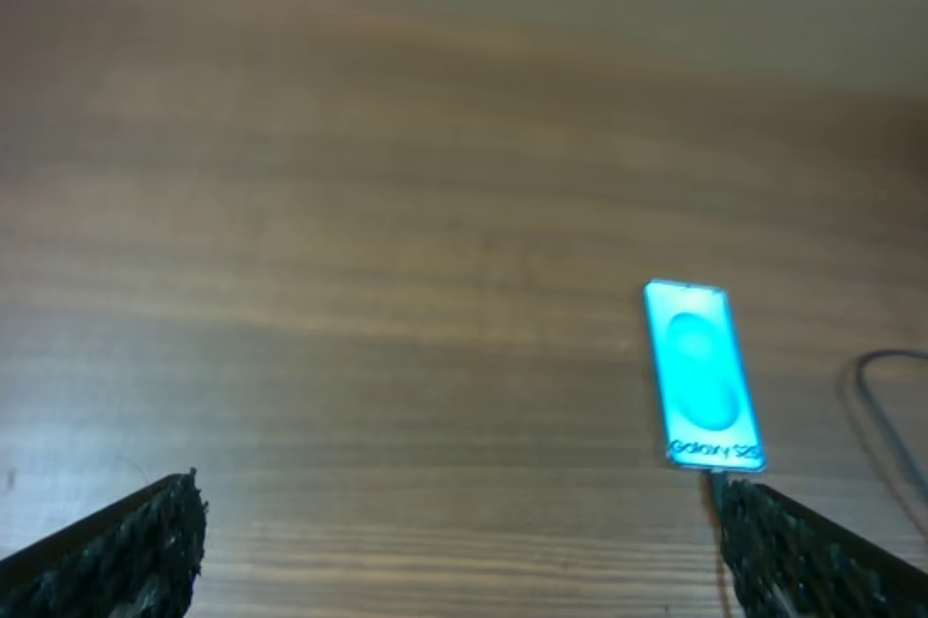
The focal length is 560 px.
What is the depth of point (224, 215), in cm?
39.8
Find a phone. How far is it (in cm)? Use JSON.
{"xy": [710, 426], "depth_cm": 38.3}
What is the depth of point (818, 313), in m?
0.460
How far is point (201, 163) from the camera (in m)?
0.417
